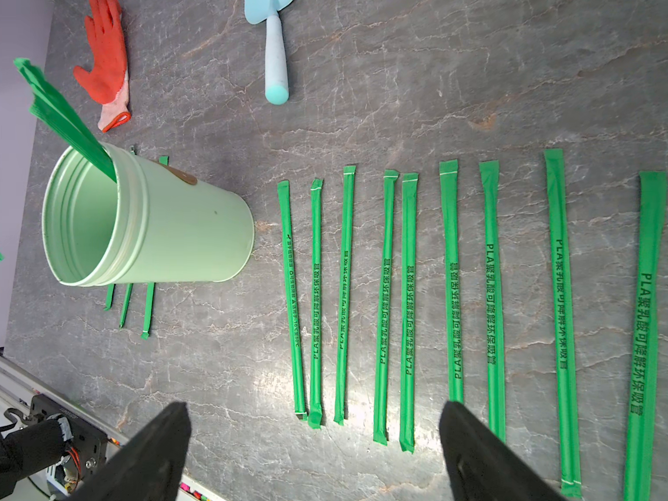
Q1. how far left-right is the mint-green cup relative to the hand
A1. 125 mm left

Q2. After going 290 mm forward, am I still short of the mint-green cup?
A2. No

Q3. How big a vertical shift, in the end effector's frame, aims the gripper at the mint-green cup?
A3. 5 mm up

